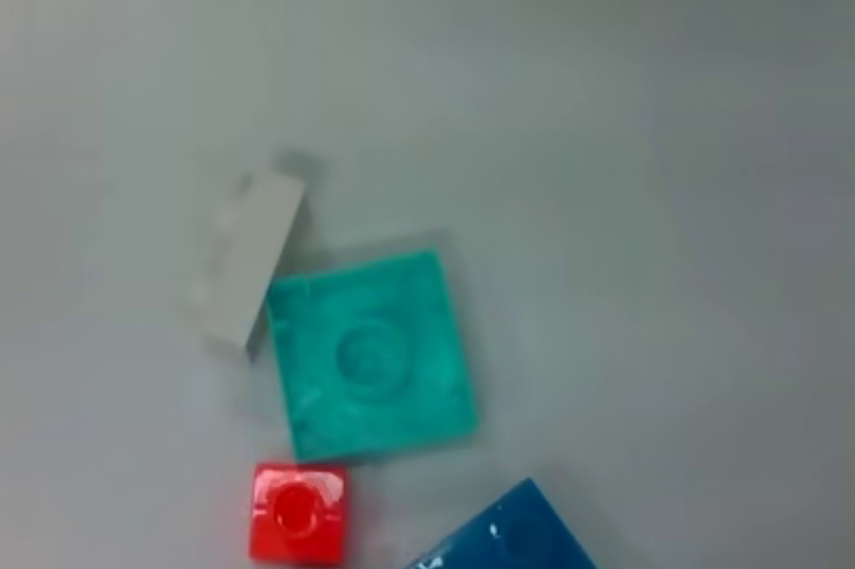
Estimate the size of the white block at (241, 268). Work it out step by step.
Real span ≈ 3.3 cm
Edge pixels: (217, 345), (273, 171)
Span in the image = √((273 - 217)² + (345 - 171)²) = 183 px
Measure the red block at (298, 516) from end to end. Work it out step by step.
Real span ≈ 1.6 cm
Edge pixels: (295, 563), (302, 467)
Span in the image = √((302 - 295)² + (563 - 467)²) = 96 px
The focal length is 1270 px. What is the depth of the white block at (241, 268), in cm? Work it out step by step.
Depth = focal length · real span / span in the image = 1270 · 3.3 / 183 = 22.9 cm
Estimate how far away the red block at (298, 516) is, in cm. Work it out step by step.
Depth = focal length · real span / span in the image = 1270 · 1.6 / 96 = 21.2 cm
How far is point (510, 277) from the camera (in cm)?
23.3
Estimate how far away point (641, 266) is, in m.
0.23
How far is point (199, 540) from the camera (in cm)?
21.9
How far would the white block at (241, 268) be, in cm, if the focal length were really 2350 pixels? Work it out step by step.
Depth = focal length · real span / span in the image = 2350 · 3.3 / 183 = 42.4 cm
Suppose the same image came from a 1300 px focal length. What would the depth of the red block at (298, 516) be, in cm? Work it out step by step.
Depth = focal length · real span / span in the image = 1300 · 1.6 / 96 = 21.7 cm
